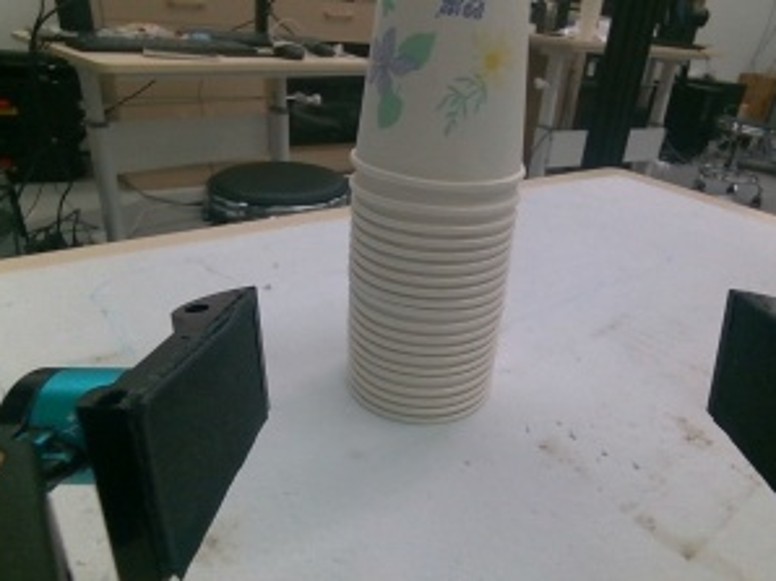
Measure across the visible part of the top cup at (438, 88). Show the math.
True size ≈ 5.9 cm
Edge pixels: (366, 84), (525, 93)
Size in pixels = sqrt((525 - 366)^2 + (93 - 84)^2) = 159 px
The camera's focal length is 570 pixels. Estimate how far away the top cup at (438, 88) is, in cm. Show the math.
Distance = focal length * true size / size in pixels = 570 * 5.9 / 159 = 21.2 cm
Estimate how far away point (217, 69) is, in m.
1.282
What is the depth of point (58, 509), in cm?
19.9
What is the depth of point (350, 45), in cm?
261.0
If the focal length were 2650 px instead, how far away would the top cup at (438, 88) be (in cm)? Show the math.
Distance = focal length * true size / size in pixels = 2650 * 5.9 / 159 = 98.3 cm
